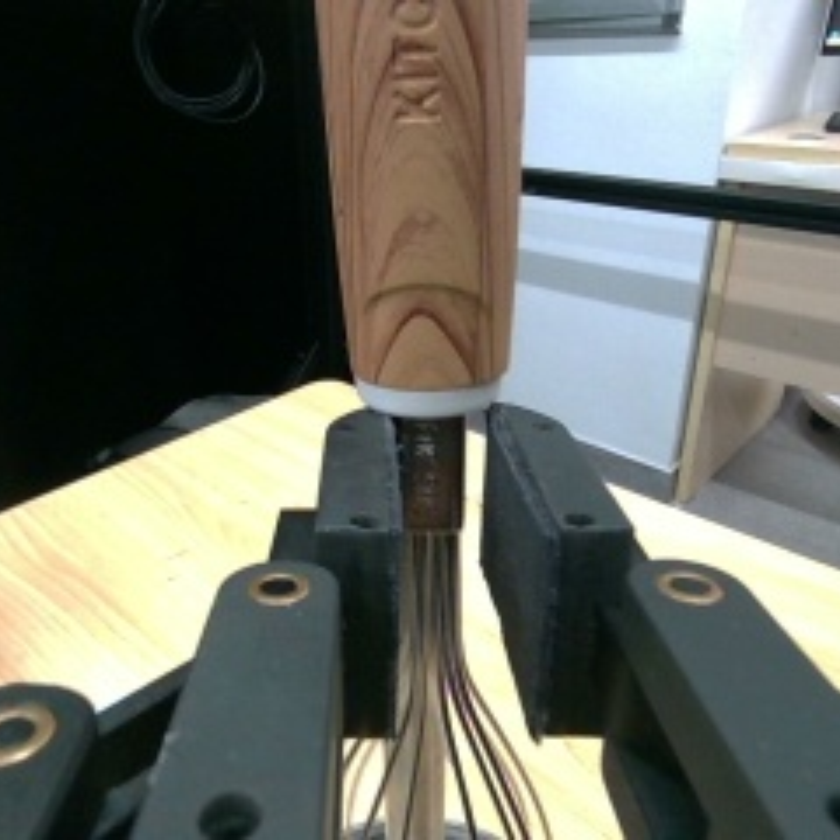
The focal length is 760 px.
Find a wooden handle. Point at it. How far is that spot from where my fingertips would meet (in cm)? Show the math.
Where the fingertips would meet: pixel (436, 478), depth ≈ 11.2 cm
Wooden handle: pixel (421, 57), depth ≈ 8.9 cm
Forward = object depth − fingertip depth = 8.9 − 11.2 = -2.3 cm
Right of the fingertips ≈ -0.4 cm
Down from the fingertips ≈ -5.1 cm
Straight-line distance = √(forward² + right² + down²) = √((-2.3)² + (-0.4)² + (-5.1)²) = 5.6 cm
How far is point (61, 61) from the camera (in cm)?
132.6
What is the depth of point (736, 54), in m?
1.233
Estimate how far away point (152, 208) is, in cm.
155.3
